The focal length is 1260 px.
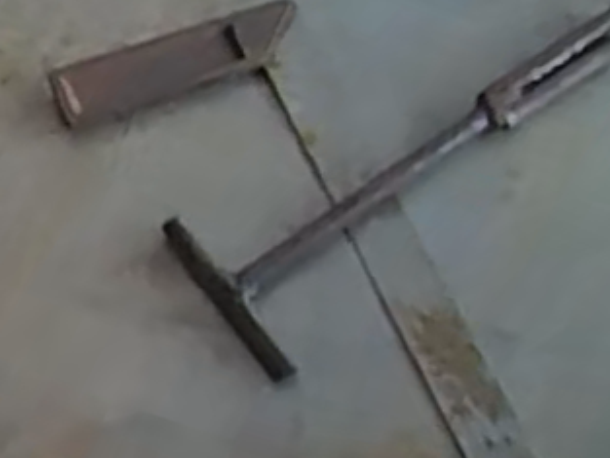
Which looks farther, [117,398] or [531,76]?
[531,76]

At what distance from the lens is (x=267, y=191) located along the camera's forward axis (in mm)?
514

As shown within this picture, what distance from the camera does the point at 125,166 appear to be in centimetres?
52.1

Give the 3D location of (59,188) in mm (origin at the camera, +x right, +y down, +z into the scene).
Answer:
(-100, -17, 517)

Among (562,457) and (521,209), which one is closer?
(562,457)

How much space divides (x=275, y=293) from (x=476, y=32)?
16.2 centimetres

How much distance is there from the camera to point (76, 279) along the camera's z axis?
0.498 m

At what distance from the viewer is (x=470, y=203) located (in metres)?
0.524

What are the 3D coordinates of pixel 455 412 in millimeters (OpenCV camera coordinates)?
(57, 69, 477)

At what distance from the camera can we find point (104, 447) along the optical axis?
1.535ft

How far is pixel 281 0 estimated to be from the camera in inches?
22.04

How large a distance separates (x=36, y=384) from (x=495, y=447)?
0.174m

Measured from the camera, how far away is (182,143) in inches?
20.80

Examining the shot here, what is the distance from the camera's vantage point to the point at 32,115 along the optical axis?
1.746 ft

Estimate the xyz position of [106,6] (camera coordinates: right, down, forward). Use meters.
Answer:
(-0.088, -0.098, 0.554)

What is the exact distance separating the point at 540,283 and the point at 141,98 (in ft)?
0.607

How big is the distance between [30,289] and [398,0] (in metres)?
0.210

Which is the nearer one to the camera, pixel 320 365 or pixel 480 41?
pixel 320 365

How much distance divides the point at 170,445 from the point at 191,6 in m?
0.196

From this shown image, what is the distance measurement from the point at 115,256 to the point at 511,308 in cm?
16.0

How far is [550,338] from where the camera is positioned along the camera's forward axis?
502 millimetres
